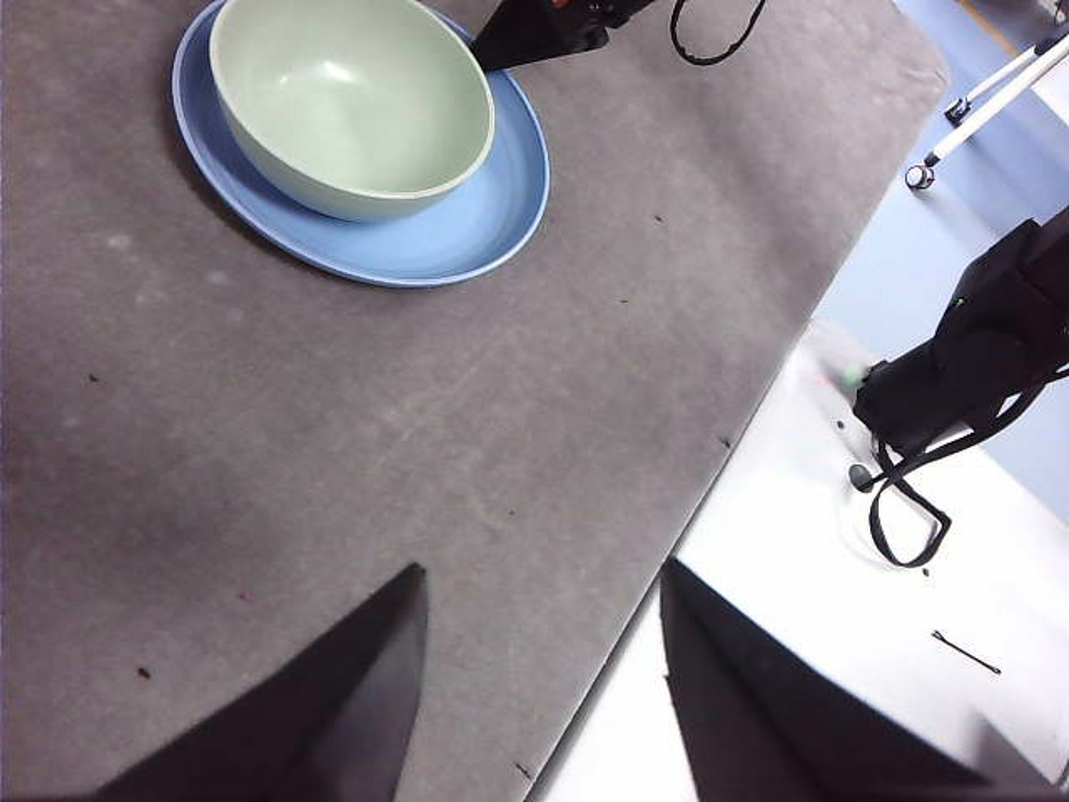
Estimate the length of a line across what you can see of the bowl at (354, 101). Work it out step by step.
True size ≈ 13.8 cm
Edges: (222, 110), (493, 110)
Size in the image = 493 - 222 = 271 px
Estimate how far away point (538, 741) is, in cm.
34.1
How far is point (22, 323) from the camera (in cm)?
31.5
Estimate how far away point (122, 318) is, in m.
0.33
